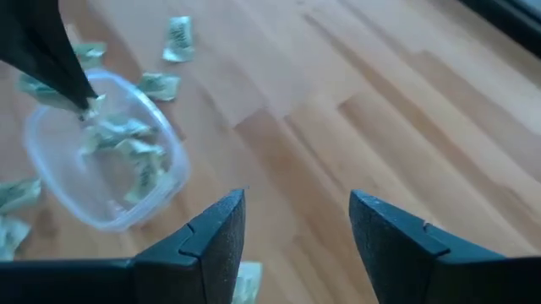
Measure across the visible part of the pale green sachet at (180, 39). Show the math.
True size ~ 2.9 cm
Edge pixels: (167, 39), (192, 39)
Apparent size = 192 - 167 = 25 px
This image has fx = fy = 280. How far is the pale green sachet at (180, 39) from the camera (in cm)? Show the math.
Distance from the camera = focal length * true size / apparent size = 280 * 2.9 / 25 = 32.5 cm
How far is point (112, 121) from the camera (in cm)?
27.7
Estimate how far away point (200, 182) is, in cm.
25.4
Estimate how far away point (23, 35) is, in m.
0.151
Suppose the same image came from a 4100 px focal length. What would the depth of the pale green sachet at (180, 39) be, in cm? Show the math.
Distance from the camera = focal length * true size / apparent size = 4100 * 2.9 / 25 = 475.6 cm
